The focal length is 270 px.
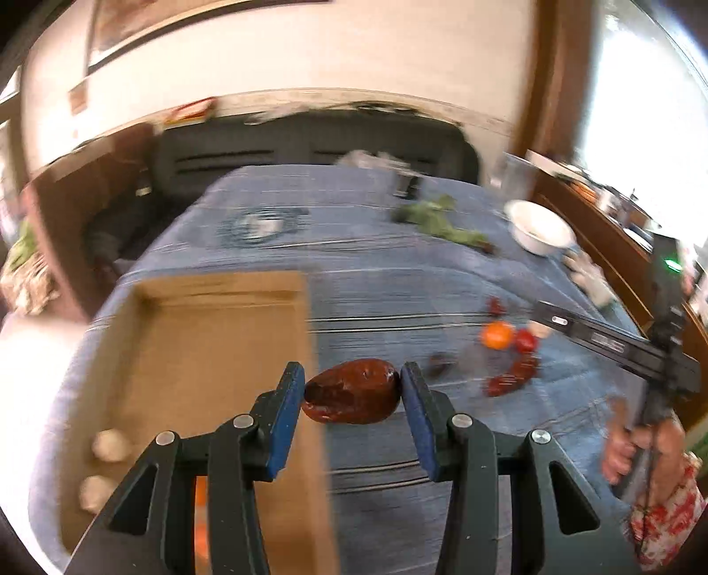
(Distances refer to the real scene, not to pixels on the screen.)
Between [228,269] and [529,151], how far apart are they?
4.329 feet

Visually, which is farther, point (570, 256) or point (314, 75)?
point (314, 75)

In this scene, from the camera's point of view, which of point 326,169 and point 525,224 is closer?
point 525,224

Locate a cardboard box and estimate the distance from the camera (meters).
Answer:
[213,354], 0.224 meters

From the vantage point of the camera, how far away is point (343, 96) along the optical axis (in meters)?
1.181

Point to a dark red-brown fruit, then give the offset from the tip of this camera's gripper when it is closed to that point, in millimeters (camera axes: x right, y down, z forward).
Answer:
(352, 392), offset (0, 5, -20)

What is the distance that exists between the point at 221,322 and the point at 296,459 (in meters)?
0.155

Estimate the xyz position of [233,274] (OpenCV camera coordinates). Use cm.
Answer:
(-12.1, -2.4, 25.8)

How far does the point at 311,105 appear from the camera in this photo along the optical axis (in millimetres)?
1204

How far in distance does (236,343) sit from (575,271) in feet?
1.855

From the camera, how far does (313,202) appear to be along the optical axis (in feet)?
1.572

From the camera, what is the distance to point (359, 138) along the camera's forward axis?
45.35 inches

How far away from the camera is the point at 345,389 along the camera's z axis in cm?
11.2

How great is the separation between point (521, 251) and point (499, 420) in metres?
0.344

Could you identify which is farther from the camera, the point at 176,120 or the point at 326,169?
the point at 176,120

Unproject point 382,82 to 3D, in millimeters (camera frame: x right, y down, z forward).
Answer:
(160, -1165, 1132)

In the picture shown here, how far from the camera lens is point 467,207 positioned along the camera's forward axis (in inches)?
21.16

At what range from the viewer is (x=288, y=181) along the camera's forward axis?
55.1 cm

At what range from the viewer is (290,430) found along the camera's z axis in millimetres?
84
